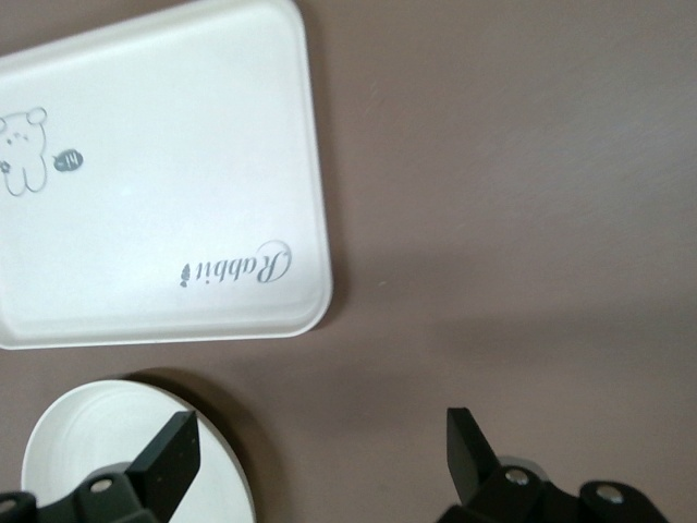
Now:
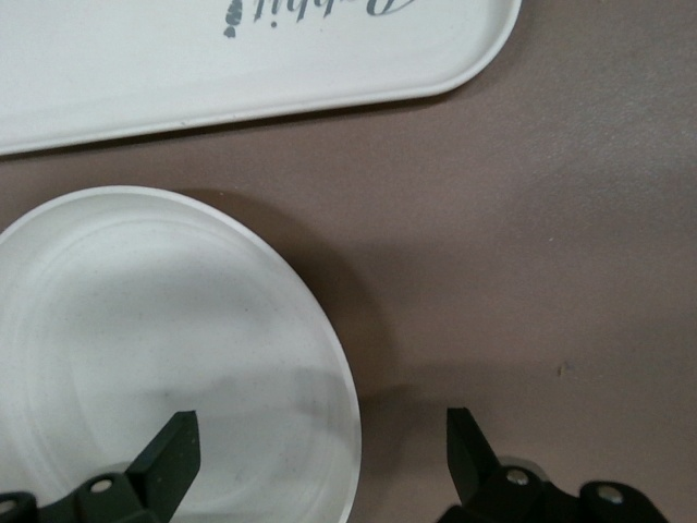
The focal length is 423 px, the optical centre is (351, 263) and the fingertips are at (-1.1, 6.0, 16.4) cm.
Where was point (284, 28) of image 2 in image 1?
[213, 285]
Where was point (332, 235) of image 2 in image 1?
[245, 401]
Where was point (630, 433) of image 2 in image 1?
out of view
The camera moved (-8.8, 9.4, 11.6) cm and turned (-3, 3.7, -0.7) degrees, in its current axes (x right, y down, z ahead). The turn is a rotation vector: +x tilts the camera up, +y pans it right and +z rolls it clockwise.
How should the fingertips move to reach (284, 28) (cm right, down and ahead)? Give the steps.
In image 1: (213, 285)
Lens distortion: small
Without the rotation = (213, 285) rotated by (3, -3.7, 0.7) degrees = (182, 261)
Disparity in y = 261 - 28 = 233 px
Pixels from centre = 261 - 263 = -2 px
Depth = (focal length * move down - pixels from centre * move ahead) / disparity = (423 * 9.4 - (-2) * 11.6) / 233 = (3976.2 - (-23.2)) / 233 = 3999.4 / 233 = 17.2 cm
Right of the camera = (x - centre x) * depth / focal length = (284 - 351) * 17.2 / 423 = -2.7 cm
Down from the camera = (y - centre y) * depth / focal length = (28 - 263) * 17.2 / 423 = -9.6 cm
From the fingertips = (right, down, depth) - fingertips = (-2.7, -9.6, 17.2) - (-1.1, 6.0, 16.4) = (-1.6, -15.6, 0.8) cm
If I closed now, would that point be between the fingertips? no
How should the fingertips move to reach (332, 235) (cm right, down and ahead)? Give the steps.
In image 1: (245, 401)
Lens distortion: small
Without the rotation = (245, 401) rotated by (3, -3.7, 0.7) degrees = (216, 378)
Disparity in y = 378 - 235 = 143 px
Pixels from centre = 378 - 263 = 115 px
Depth = (focal length * move down - pixels from centre * move ahead) / disparity = (423 * 9.4 - 115 * 11.6) / 143 = (3976.2 - 1334) / 143 = 2642.2 / 143 = 18.5 cm
Right of the camera = (x - centre x) * depth / focal length = (332 - 351) * 18.5 / 423 = -0.8 cm
Down from the camera = (y - centre y) * depth / focal length = (235 - 263) * 18.5 / 423 = -1.2 cm
From the fingertips = (right, down, depth) - fingertips = (-0.8, -1.2, 18.5) - (-1.1, 6.0, 16.4) = (0.3, -7.2, 2.1) cm
If I closed now, would that point be between the fingertips? no
